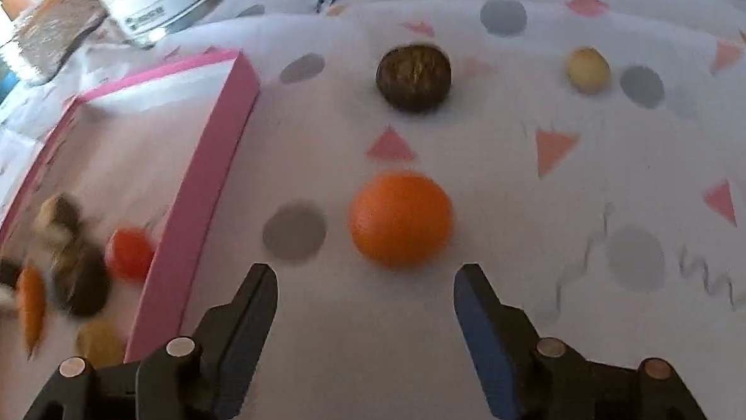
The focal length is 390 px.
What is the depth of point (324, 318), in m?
0.146
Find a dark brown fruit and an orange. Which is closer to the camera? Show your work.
Dark brown fruit: at (413, 75), depth ≈ 19.4 cm
Orange: at (402, 215), depth ≈ 13.4 cm
Depths: 13.4 < 19.4
Closer: orange
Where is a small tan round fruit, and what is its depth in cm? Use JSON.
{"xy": [588, 69], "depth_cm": 18.6}
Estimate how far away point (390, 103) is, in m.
0.207
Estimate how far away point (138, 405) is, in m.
0.052
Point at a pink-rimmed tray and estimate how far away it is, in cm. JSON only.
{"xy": [143, 149], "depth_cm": 23.6}
